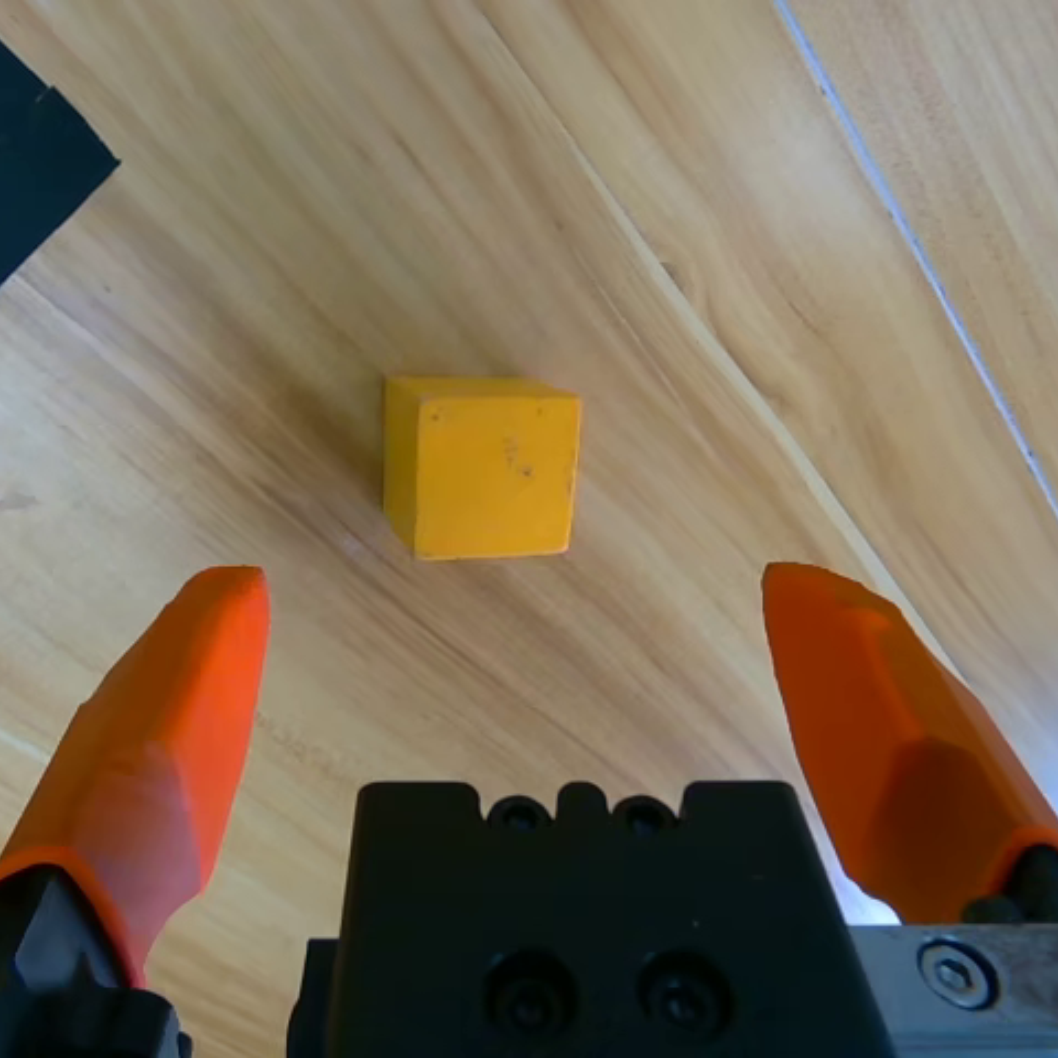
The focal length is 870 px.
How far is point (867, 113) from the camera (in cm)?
24.6
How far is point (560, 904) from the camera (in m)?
0.07
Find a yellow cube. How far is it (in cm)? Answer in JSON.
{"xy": [483, 466], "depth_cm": 20.4}
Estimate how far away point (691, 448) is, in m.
0.26
